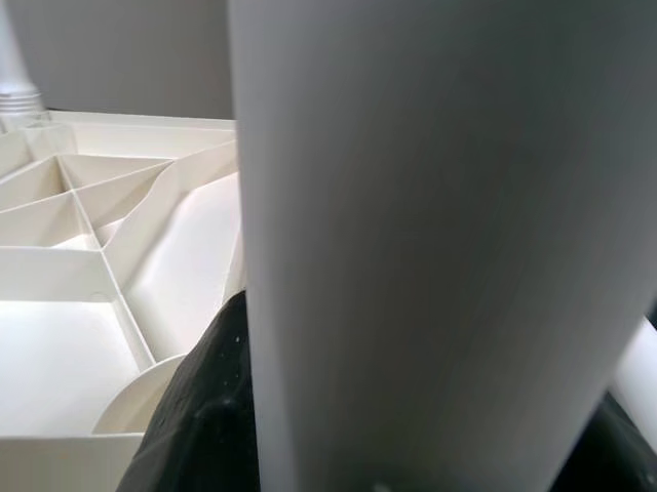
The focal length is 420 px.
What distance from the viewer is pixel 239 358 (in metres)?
0.07

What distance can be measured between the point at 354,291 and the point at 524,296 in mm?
23

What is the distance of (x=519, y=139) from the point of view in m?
0.05

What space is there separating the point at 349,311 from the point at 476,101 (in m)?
0.03

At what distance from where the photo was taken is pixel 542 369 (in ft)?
0.20

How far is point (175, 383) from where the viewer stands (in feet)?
0.22

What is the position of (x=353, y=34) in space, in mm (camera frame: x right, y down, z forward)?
(3, -23, 46)

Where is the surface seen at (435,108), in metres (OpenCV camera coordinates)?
(0.012, -0.015, 0.047)

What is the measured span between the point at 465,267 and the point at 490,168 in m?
0.01

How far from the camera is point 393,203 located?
5.1 cm

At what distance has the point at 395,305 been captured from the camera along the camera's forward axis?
0.06 meters

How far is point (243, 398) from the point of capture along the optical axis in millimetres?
61

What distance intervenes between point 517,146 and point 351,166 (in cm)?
1.9

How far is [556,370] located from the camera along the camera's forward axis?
0.201 ft

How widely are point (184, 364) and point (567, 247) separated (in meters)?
0.06

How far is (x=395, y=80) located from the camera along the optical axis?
0.05 meters

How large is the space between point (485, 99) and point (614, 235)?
0.03 m

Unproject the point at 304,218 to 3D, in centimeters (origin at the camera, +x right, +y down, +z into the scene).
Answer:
(-0.3, -0.3, 5.7)
